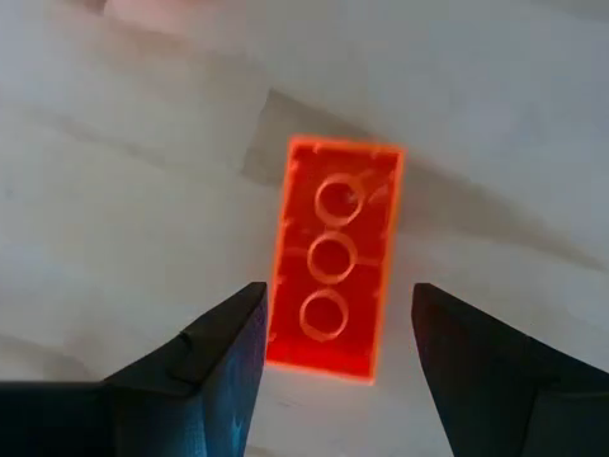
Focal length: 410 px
(1) Tell me how far into the scene the orange-red block near [334, 259] sits, measured from the camera. Answer in cm. Use a full sentence.
Solution: From where the picture was taken, the orange-red block near [334, 259] is about 11.6 centimeters away.
(2) How far is it from the spot at [269, 216] over to the orange-red block near [334, 259]? Answer in cm. Use a full sentence.
Solution: The segment joining the spot at [269, 216] and the orange-red block near [334, 259] has a length of 3.5 centimeters.
(3) Can you tell how far the spot at [216, 376] is from the camera? Answer in cm. Use a full sentence.
Solution: From the lens, the spot at [216, 376] is about 6.4 centimeters away.
(4) Tell me the distance from the viewpoint to the spot at [103, 378]. Answer in cm. Use a full sentence.
Solution: Seen from the camera, the spot at [103, 378] lies at a depth of 14.8 centimeters.
(5) the depth at the spot at [269, 216]? Answer in cm. Use a full sentence.
Solution: Relative to the camera, the spot at [269, 216] sits at a depth of 14.1 centimeters.
(6) Would the spot at [85, 298] be more than 11 centimeters from the camera in this shot?
Solution: Yep
(7) Find the distance between the spot at [430, 81] and the camera. Answer in cm. Use a full sentence.
Solution: The camera is separated from the spot at [430, 81] by 13.4 centimeters.
